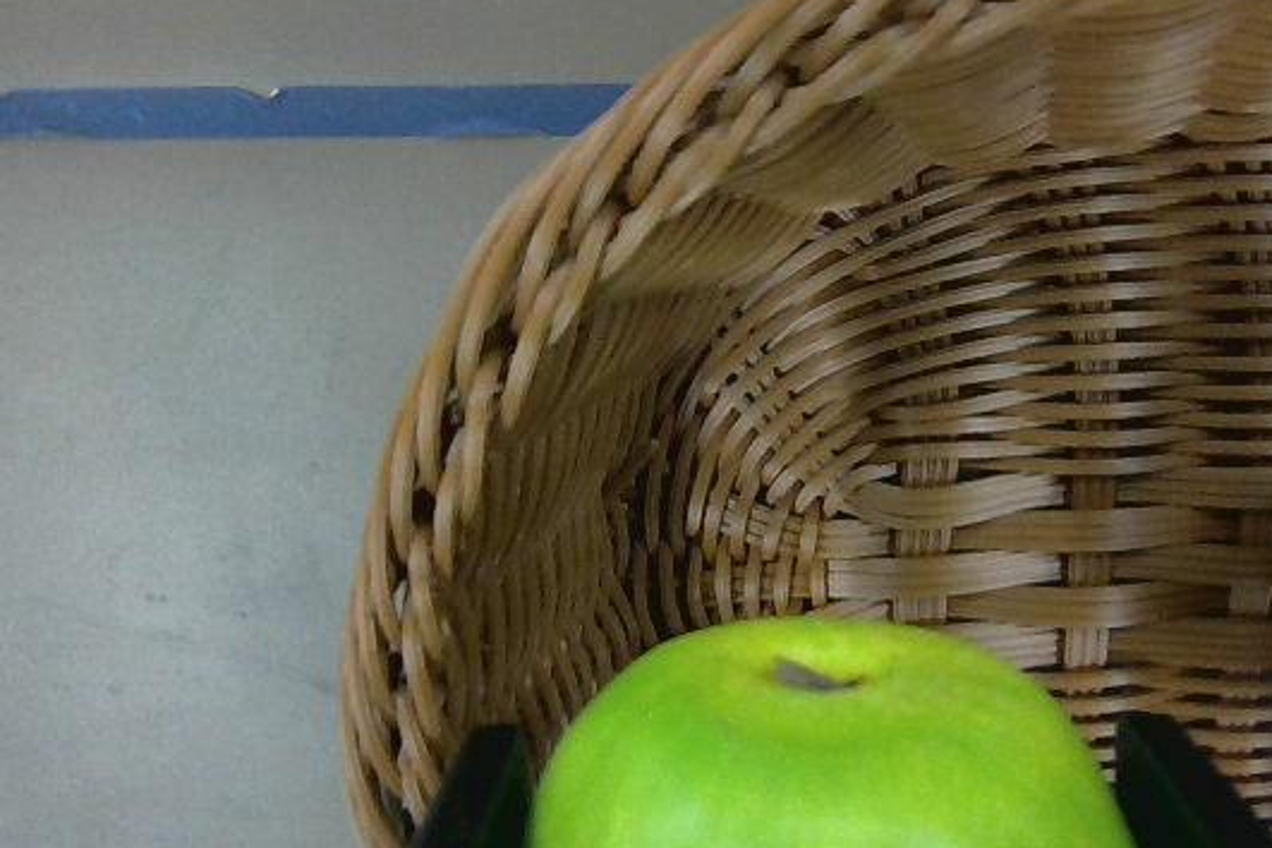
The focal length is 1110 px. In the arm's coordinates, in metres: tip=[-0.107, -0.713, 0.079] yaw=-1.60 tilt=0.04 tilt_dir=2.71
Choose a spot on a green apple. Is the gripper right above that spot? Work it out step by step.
Green apple: at (794, 774)
Going straight down, the gripper lands at: (815, 758)
Error right in the picture: about -0.003 m
Error up in the picture: about 0.013 m
Picture right, in the arm's axes = (cos(yaw), sin(yaw)) = (cos(-1.60), sin(-1.60)) = (-0.029, -1.000)
Picture up, in the arm's axes = (-sin(yaw), cos(yaw)) = (1.000, -0.029)
Move = error right * picture right + error up * picture up = -0.003 * (-0.029, -1.000) + 0.013 * (1.000, -0.029) = (0.013, 0.003) m
New position = tip + move = (-0.107, -0.713) + (0.013, 0.003) = (-0.094, -0.710) m
Length of the move = sqrt(0.013^2 + 0.003^2) = 0.013 m
Lined up (within 0.02 m)? 0.013 < 0.02, so yes
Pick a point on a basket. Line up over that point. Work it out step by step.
Basket: at (1002, 298)
Going straight down, the gripper lands at: (815, 758)
Error right in the picture: about 0.039 m
Error up in the picture: about 0.060 m
Picture right, in the arm's axes = (cos(yaw), sin(yaw)) = (cos(-1.60), sin(-1.60)) = (-0.029, -1.000)
Picture up, in the arm's axes = (-sin(yaw), cos(yaw)) = (1.000, -0.029)
Move = error right * picture right + error up * picture up = 0.039 * (-0.029, -1.000) + 0.060 * (1.000, -0.029) = (0.059, -0.041) m
New position = tip + move = (-0.107, -0.713) + (0.059, -0.041) = (-0.048, -0.754) m
Length of the move = sqrt(0.059^2 + (-0.041)^2) = 0.072 m
Lined up before moving (within 0.02 m)? 0.072 >= 0.02, so no
